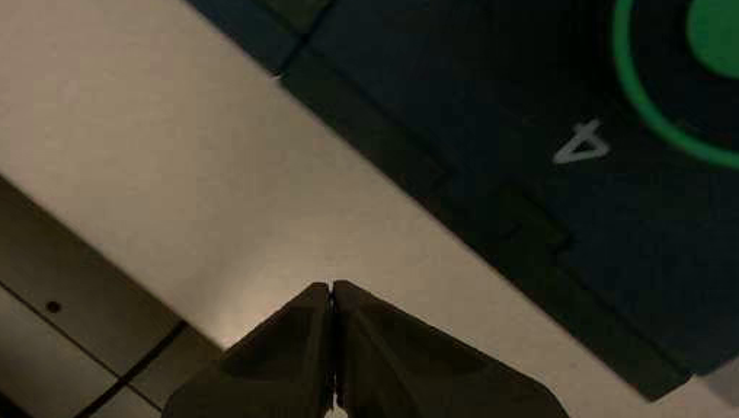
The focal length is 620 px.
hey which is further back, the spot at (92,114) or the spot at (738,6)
spot at (92,114)
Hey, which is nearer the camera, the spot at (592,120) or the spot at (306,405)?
spot at (306,405)
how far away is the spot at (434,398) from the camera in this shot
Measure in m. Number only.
0.083
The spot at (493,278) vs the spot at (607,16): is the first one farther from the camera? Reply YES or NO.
YES
